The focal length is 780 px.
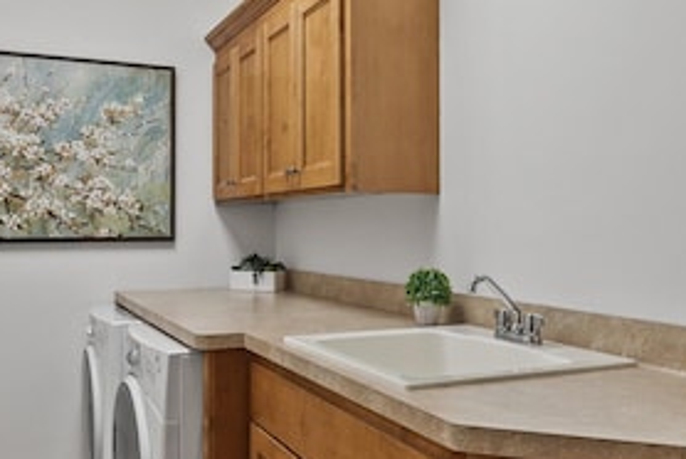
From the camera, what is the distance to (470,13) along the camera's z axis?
2272mm

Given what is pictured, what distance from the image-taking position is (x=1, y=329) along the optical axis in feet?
10.8

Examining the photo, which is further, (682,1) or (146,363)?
(146,363)

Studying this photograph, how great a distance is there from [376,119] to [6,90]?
174 centimetres

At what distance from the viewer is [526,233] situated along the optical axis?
204 cm

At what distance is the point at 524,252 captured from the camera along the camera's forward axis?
2.06 meters

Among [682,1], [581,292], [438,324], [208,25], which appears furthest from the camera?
[208,25]

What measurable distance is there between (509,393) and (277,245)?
2432mm

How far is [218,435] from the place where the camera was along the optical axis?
214 cm

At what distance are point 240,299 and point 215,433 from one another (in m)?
1.05

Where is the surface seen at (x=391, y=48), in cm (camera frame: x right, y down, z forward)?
(15, -56, 237)

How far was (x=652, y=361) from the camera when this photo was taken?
1.65 metres

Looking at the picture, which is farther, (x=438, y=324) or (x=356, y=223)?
(x=356, y=223)

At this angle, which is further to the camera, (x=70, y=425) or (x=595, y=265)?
(x=70, y=425)

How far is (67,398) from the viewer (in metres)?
3.39

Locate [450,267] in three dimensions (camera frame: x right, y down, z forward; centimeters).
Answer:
(33, 11, 238)

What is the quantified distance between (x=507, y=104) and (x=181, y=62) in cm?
194

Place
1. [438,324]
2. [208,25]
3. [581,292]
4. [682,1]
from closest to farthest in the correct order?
[682,1], [581,292], [438,324], [208,25]

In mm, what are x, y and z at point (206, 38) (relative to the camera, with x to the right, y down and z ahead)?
(-627, -885, 3599)

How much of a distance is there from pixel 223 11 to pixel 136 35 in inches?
17.3

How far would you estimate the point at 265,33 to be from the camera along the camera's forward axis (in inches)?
116

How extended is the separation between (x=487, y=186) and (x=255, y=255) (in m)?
1.71

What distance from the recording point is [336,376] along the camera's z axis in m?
1.54
